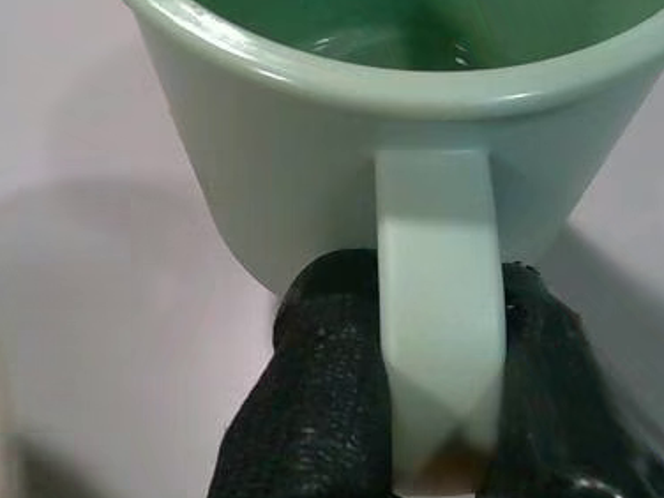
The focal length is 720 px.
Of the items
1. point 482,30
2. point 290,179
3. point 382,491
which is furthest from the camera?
point 482,30

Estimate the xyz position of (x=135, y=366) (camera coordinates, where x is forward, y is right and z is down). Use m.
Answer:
(0.183, -0.048, 0.029)

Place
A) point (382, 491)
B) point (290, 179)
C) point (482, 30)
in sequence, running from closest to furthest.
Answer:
point (382, 491) < point (290, 179) < point (482, 30)

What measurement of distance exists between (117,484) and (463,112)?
13.7cm

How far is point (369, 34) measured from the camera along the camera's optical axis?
17.5cm

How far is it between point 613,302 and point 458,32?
0.250 feet

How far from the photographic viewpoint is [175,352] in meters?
0.182

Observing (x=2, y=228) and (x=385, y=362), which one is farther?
(x=2, y=228)

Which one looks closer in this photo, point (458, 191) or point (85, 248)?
point (458, 191)

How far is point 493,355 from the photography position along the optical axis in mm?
68

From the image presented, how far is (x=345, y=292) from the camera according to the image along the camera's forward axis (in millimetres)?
74

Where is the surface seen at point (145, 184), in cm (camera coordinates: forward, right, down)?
(20.4, -5.1, -1.8)

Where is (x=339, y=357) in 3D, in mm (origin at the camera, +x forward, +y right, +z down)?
(66, 1, 10)

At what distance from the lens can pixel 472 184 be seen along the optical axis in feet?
0.246

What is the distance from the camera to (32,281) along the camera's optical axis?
199mm

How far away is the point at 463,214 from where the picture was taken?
74mm

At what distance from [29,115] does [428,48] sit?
12.6 cm

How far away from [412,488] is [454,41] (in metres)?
0.127

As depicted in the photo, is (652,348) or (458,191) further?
(652,348)

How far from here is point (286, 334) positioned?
0.232 feet

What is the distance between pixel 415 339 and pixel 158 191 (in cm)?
14.7

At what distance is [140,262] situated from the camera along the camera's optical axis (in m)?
0.195

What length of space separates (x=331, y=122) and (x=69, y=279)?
0.476ft
